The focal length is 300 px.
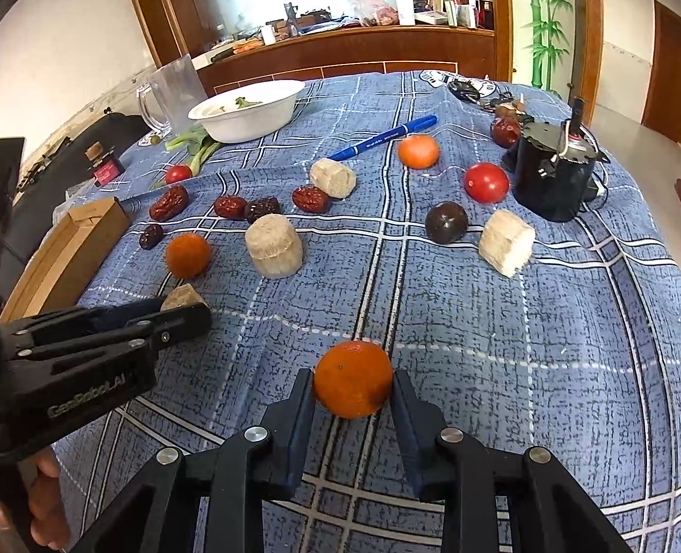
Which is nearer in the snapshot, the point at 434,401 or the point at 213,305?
the point at 434,401

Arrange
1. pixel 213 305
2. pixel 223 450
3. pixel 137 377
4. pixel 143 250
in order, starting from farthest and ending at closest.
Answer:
pixel 143 250
pixel 213 305
pixel 137 377
pixel 223 450

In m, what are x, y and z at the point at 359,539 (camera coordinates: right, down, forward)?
(0.007, 0.103, 0.083)

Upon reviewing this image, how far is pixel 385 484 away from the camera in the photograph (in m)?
0.098

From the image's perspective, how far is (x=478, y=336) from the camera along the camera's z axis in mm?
130

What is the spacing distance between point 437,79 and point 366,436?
1.562 ft

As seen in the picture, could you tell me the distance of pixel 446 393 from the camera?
0.383 feet

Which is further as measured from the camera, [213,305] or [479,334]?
[213,305]

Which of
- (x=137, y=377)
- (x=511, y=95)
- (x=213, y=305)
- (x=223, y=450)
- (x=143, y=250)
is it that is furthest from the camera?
(x=511, y=95)

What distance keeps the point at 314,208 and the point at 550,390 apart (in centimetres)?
18.3

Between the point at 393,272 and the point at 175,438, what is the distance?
0.501ft

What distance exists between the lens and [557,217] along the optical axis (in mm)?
163

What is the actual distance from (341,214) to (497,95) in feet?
1.103

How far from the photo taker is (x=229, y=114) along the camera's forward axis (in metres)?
0.278

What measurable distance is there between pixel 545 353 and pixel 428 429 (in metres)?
0.087

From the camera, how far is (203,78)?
98.0cm

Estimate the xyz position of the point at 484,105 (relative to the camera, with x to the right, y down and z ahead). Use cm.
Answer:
(18.2, -22.7, 30.8)

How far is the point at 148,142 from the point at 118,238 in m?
0.391

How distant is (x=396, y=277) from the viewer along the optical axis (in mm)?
164

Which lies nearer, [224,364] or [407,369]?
[407,369]

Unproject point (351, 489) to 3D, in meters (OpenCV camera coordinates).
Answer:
(0.004, 0.086, 0.099)

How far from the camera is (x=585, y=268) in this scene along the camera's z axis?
138 millimetres

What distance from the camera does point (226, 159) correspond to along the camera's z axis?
31.7 centimetres
